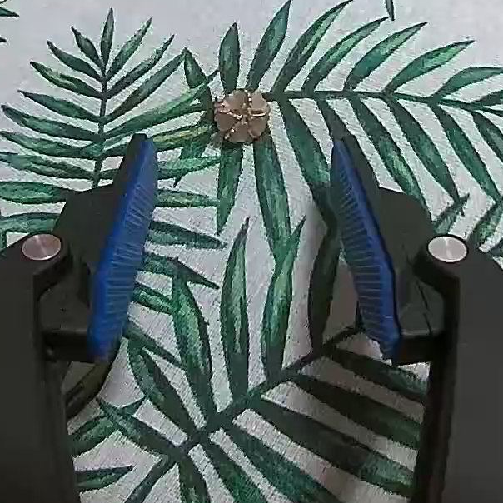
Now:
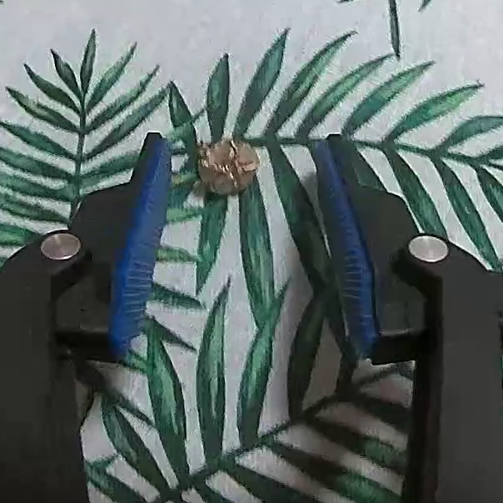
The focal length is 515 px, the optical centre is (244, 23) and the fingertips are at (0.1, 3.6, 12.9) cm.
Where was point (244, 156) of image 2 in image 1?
[257, 106]
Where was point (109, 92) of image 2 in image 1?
[128, 60]
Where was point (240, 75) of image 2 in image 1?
[248, 40]
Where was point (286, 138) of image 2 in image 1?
[294, 92]
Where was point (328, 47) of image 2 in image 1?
[328, 14]
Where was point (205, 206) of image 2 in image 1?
[221, 155]
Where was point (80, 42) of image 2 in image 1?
[99, 20]
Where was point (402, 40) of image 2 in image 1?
[396, 5]
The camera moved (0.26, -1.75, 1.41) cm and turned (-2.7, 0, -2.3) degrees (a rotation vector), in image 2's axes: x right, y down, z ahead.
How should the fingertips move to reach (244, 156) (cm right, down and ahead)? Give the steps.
Match in image 1: (257, 106)
Lens distortion: small
Corrected for the turn = (257, 106) rotated by (2.7, 0, 2.3) degrees = (254, 82)
Parallax in y = 82 − 156 = -74 px
Pixels from centre = 82 − 23 = 59 px
Depth = (focal length × move down − pixels from centre × move ahead) ÷ parallax = (515 × (-1.75) − 59 × 1.41) ÷ (-74) = (-901.25 − 83.19) ÷ (-74) = -984.44 ÷ (-74) = 13.3 cm
Right of the camera = (x − centre x) × depth ÷ focal length = (244 − 244) × 13.3 ÷ 515 = 0.0 cm
Down from the camera = (y − centre y) × depth ÷ focal length = (156 − 23) × 13.3 ÷ 515 = 3.4 cm
Offset = (right, down, depth) − fingertips = (0.0, 3.4, 13.3) − (0.1, 3.6, 12.9) = (-0.1, -0.2, 0.4) cm
Between the fingers? yes
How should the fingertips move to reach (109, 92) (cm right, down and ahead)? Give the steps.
Match in image 1: (128, 60)
Lens distortion: small
Corrected for the turn = (128, 60) rotated by (2.7, 0, 2.3) degrees = (127, 31)
Parallax in y = 31 − 92 = -61 px
Pixels from centre = 31 − 23 = 8 px
Depth = (focal length × move down − pixels from centre × move ahead) ÷ parallax = (515 × (-1.75) − 8 × 1.41) ÷ (-61) = (-901.25 − 11.28) ÷ (-61) = -912.53 ÷ (-61) = 15.0 cm
Right of the camera ≈ -4.1 cm
Down from the camera ≈ 2.0 cm
Offset = (right, down, depth) − fingertips = (-4.1, 2.0, 15.0) − (0.1, 3.6, 12.9) = (-4.2, -1.6, 2.1) cm
Between the fingers? no
